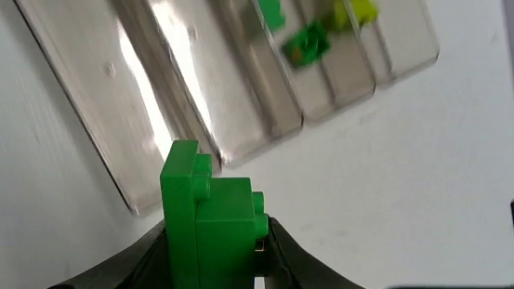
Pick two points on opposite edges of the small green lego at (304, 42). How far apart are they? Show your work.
Actual span ~ 3.0 cm
Edge pixels: (298, 32), (316, 59)
Span in the image = sqrt((316 - 298)**2 + (59 - 32)**2) = 32 px
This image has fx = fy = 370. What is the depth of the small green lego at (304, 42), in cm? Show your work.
Distance = focal length * actual span / span in the image = 370 * 3.0 / 32 = 34.7 cm
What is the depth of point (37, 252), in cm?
30.0
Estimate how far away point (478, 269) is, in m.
0.460
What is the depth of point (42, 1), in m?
0.289
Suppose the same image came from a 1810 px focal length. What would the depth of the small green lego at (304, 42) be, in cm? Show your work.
Distance = focal length * actual span / span in the image = 1810 * 3.0 / 32 = 169.7 cm
